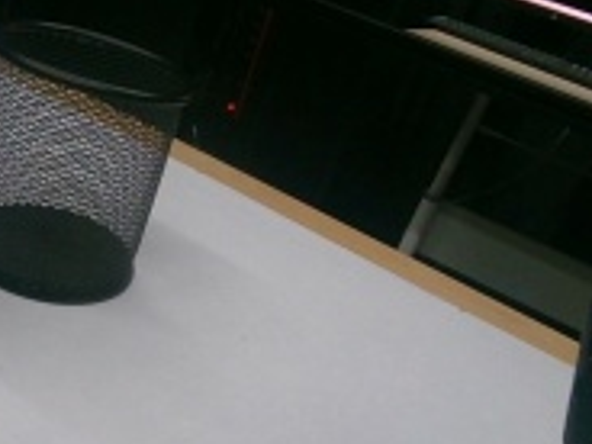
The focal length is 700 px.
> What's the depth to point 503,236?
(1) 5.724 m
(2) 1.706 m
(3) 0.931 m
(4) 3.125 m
2
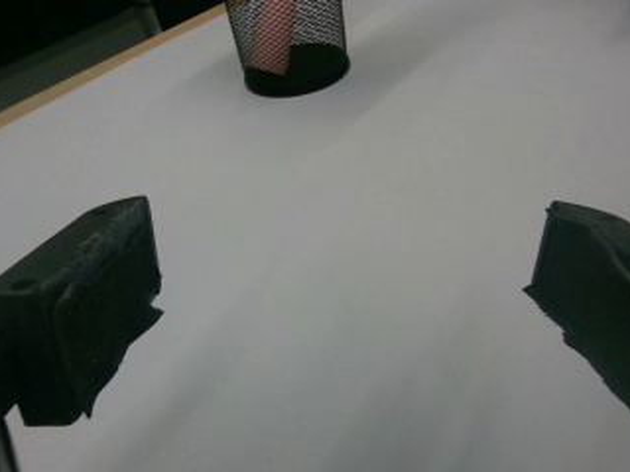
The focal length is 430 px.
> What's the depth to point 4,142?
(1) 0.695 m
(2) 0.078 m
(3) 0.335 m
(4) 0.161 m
3
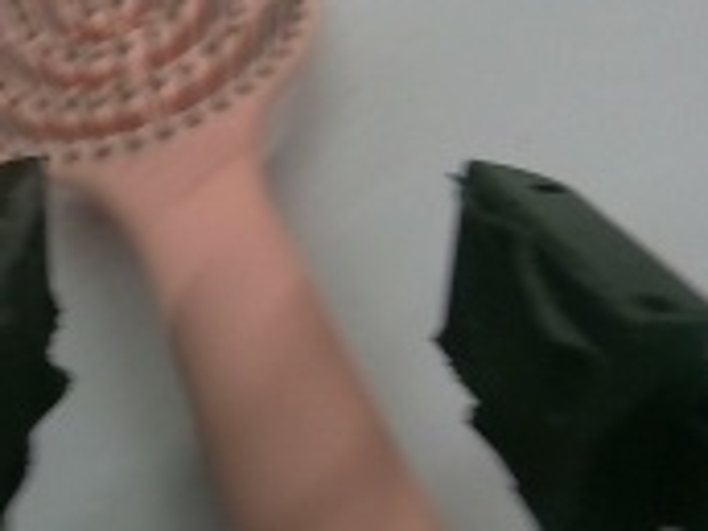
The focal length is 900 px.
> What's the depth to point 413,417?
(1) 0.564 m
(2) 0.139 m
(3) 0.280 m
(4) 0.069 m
2
